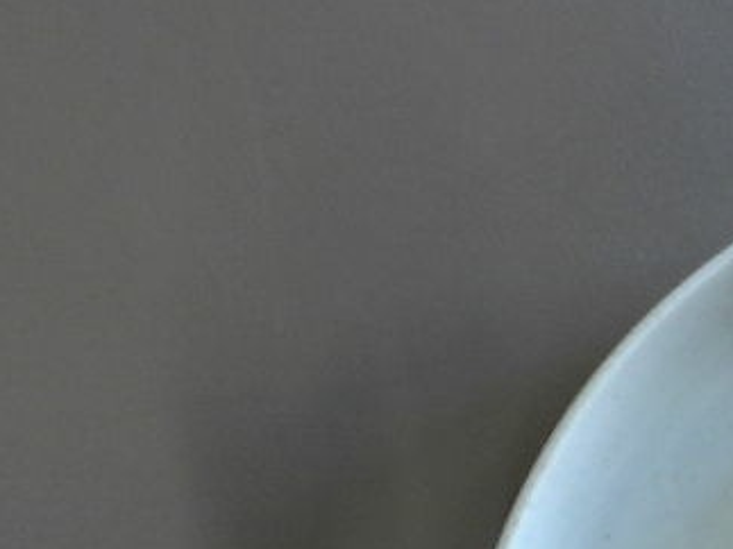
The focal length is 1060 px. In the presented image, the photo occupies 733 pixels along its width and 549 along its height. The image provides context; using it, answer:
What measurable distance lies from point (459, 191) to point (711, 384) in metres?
0.056

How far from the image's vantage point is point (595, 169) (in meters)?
0.193

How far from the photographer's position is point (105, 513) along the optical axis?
0.177 metres

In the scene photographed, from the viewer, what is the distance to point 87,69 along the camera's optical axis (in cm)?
18.3

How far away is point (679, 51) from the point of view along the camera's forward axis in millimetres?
196

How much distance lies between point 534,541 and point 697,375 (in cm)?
4.2

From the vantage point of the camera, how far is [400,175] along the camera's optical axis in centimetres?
18.8

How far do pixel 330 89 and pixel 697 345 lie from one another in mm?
78

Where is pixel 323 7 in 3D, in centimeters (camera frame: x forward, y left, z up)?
(18.9, 0.8, 4.7)

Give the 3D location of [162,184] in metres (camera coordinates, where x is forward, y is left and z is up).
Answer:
(0.183, 0.035, 0.015)

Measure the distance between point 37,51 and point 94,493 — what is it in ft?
0.248

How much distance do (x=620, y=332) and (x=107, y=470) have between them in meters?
0.093

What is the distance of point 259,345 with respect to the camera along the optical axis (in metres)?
0.182

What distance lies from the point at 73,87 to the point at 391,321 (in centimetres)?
6.8

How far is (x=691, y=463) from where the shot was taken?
0.611 ft

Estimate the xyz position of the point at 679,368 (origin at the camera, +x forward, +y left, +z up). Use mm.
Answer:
(177, -53, -16)

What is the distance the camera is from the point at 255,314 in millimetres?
183

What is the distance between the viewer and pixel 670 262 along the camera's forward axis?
0.635ft
